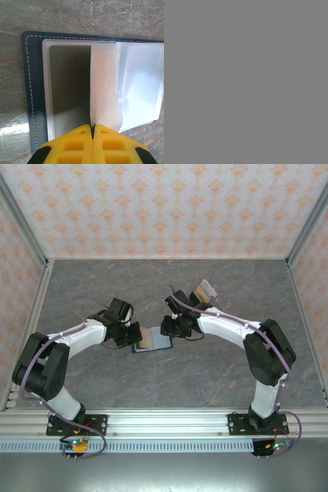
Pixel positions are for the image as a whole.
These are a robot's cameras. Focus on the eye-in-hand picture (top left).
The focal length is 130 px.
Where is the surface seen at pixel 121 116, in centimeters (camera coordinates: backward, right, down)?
(-13.4, 4.1, 3.5)

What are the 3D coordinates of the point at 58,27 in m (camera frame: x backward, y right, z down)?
(-0.102, -0.017, -0.041)

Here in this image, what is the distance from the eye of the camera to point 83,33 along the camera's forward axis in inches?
4.34

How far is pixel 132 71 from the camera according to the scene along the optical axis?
0.423 feet

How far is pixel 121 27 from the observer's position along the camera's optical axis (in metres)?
0.124

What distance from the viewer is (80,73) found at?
11.3 cm

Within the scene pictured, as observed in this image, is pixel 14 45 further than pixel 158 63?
No

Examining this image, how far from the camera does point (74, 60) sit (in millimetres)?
110

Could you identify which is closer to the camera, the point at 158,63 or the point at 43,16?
the point at 43,16

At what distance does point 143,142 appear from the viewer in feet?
0.609

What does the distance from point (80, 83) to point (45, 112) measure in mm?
37

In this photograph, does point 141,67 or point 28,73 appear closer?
point 28,73

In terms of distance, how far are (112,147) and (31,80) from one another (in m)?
0.072

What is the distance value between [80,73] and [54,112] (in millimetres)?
40

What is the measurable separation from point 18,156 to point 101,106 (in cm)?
8.0

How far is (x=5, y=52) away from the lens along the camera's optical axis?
9.2 cm

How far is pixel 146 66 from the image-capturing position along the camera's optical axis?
0.444ft
